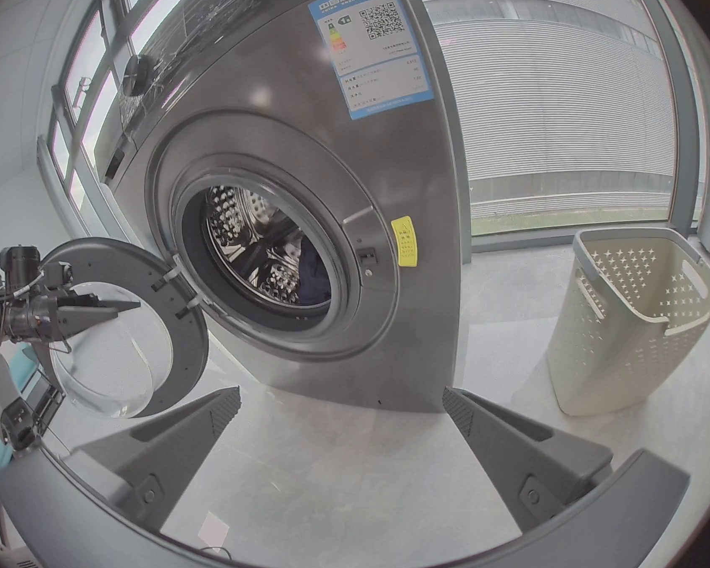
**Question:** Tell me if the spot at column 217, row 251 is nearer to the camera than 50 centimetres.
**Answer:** Yes.

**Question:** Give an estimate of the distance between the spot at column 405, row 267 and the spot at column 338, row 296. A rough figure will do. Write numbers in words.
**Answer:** Ten centimetres.

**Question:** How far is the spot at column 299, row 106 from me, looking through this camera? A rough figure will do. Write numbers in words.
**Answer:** Fifteen centimetres.

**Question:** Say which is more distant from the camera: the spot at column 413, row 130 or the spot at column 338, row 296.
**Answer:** The spot at column 338, row 296.

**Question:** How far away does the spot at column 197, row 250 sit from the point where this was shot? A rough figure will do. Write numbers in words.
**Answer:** Thirty-four centimetres.

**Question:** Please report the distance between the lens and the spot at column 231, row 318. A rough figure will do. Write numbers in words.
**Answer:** Forty-five centimetres.

